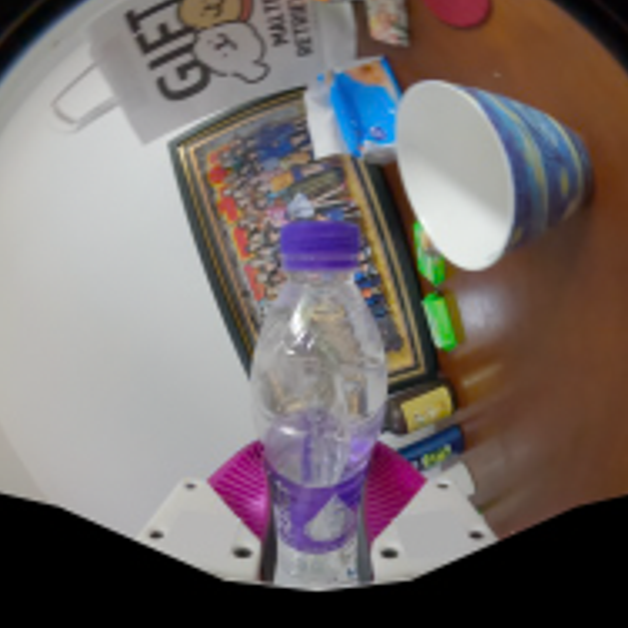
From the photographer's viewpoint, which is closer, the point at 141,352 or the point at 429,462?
the point at 429,462

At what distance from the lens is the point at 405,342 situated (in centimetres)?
50.6

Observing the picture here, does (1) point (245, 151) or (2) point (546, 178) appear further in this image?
(1) point (245, 151)

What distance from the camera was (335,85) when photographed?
0.265 meters

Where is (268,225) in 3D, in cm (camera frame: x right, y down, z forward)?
(-7.8, -15.2, 48.2)

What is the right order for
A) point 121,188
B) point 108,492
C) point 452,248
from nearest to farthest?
point 452,248
point 121,188
point 108,492

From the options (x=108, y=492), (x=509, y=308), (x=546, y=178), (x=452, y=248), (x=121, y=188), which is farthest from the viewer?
(x=108, y=492)

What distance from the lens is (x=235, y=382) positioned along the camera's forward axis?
1.918ft

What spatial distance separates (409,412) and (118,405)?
672 mm

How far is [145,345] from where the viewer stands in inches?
22.20

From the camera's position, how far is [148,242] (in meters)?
0.524

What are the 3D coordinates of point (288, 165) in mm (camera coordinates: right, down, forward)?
(-44, -256, 454)

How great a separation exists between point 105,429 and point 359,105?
90.2 centimetres

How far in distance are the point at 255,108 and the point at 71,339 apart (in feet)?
2.255

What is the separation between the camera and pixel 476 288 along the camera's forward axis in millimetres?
301

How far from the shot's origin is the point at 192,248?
53.2 centimetres

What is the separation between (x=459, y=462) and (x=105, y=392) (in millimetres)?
846

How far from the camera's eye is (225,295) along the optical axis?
50.4cm

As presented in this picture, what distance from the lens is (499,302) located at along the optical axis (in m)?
0.261

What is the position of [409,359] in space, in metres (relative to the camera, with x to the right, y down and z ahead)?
(0.174, 0.082, 0.511)

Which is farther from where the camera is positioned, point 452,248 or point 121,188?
point 121,188

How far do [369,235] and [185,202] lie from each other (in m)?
0.329

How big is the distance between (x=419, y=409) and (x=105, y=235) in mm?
733
